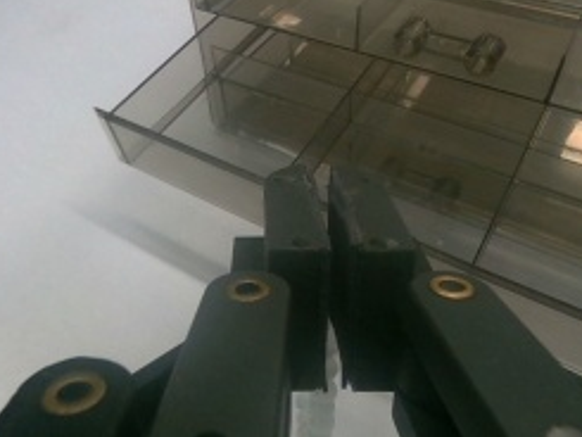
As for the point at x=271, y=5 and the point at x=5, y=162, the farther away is the point at x=5, y=162.
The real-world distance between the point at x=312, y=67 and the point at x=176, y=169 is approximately 8.2cm.
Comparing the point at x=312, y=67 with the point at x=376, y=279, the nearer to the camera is the point at x=376, y=279.
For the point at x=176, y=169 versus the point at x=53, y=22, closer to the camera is the point at x=176, y=169.
